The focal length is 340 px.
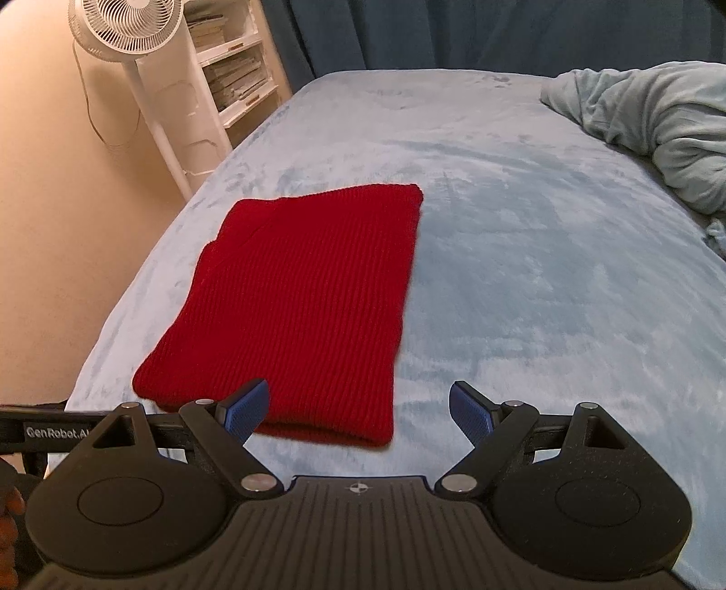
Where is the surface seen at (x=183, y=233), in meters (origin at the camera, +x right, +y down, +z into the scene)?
(-0.325, -0.139, 0.552)

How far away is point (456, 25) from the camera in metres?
0.900

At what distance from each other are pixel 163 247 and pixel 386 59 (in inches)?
43.75

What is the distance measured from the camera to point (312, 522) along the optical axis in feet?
0.157

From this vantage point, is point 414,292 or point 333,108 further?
point 333,108

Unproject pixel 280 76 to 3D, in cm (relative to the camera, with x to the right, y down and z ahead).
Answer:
(-34.3, -99.9, 118.0)

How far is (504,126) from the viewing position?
66.0 centimetres

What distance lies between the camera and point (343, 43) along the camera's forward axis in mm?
1025

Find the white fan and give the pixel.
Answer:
(127, 22)

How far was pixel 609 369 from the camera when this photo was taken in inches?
11.16

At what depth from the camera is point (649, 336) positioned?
0.957 ft

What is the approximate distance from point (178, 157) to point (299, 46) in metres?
0.663

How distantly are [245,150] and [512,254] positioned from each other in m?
0.678

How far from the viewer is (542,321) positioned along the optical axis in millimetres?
338

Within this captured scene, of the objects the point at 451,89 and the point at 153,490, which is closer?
the point at 153,490

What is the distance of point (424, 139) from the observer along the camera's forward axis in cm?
64.0

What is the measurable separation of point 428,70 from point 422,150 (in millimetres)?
747
